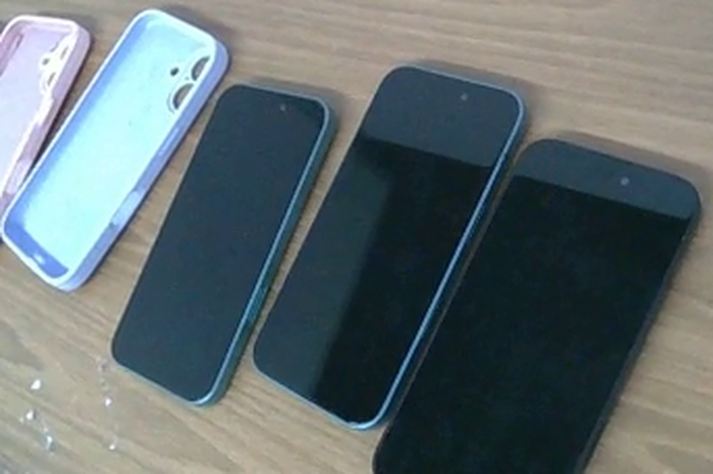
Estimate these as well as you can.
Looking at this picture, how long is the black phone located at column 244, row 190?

Roughly 146 mm

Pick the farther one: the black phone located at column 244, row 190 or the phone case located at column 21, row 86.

The phone case

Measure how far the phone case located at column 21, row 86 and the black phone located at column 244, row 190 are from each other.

Roughly 204 mm

